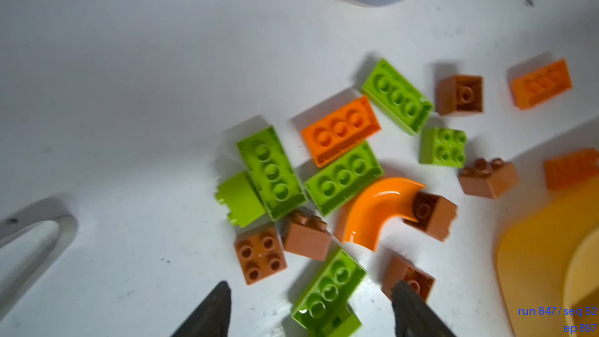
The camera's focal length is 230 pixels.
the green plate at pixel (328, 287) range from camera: 7.6 in
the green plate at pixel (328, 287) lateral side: right
